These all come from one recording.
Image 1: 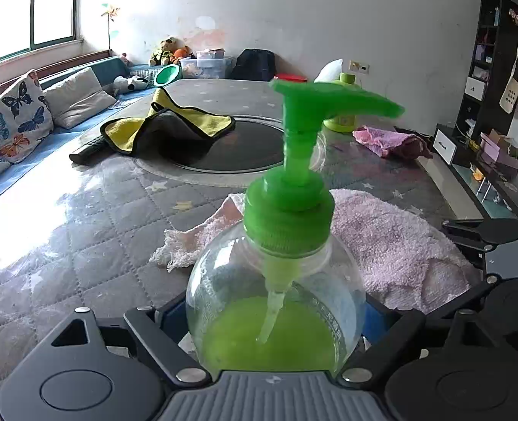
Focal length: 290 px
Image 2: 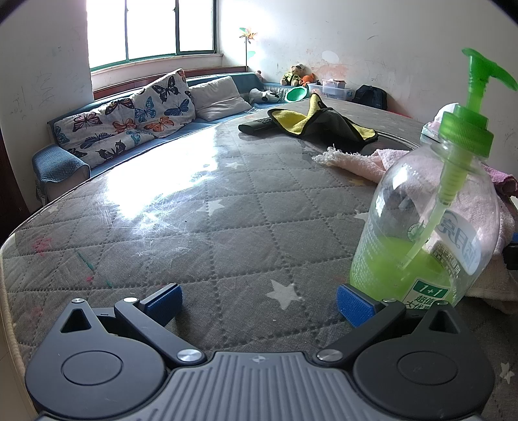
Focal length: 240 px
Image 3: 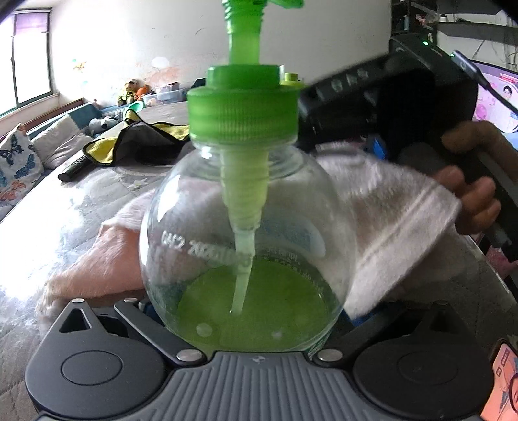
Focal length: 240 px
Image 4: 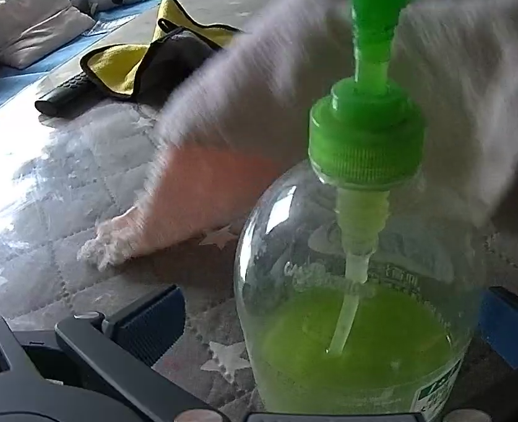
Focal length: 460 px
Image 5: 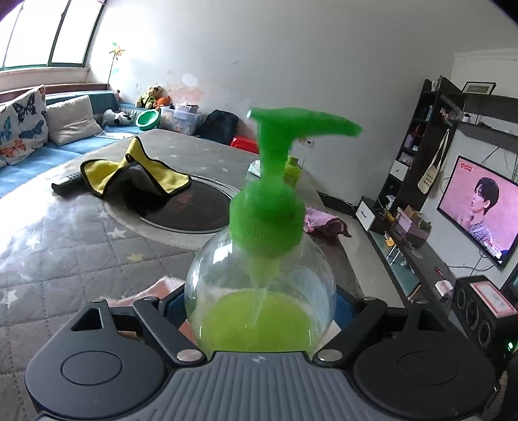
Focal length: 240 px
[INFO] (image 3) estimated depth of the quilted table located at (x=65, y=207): 259 millimeters.
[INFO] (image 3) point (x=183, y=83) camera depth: 2213 millimeters.
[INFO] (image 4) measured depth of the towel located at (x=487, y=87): 123 millimeters.
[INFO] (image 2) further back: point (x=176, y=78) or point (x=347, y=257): Point (x=176, y=78).
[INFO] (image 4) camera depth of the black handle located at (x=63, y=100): 488 millimeters.
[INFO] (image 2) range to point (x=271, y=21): 2077 millimeters.
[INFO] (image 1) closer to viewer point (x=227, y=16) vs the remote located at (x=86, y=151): The remote located at (x=86, y=151).
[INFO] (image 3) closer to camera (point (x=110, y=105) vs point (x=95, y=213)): Point (x=95, y=213).
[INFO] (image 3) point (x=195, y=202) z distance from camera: 81 millimeters.
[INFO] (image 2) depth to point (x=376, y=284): 126 millimeters.
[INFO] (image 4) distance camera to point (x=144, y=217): 261 millimeters.
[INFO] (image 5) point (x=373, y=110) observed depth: 2252 millimeters.
